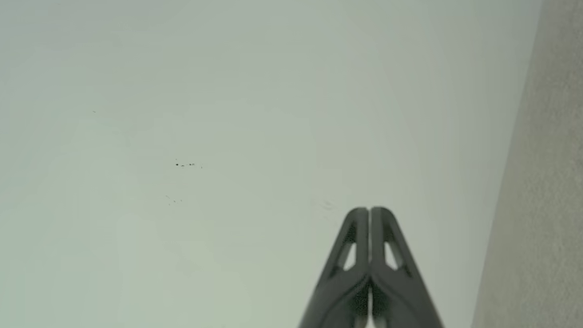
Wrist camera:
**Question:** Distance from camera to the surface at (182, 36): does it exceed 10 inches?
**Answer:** Yes

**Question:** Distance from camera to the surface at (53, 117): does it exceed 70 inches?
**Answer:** No

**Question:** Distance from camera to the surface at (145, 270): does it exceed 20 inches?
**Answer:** Yes

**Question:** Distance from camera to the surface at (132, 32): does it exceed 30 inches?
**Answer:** No

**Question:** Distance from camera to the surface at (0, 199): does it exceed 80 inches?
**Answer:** No

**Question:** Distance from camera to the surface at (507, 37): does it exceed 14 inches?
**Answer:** Yes

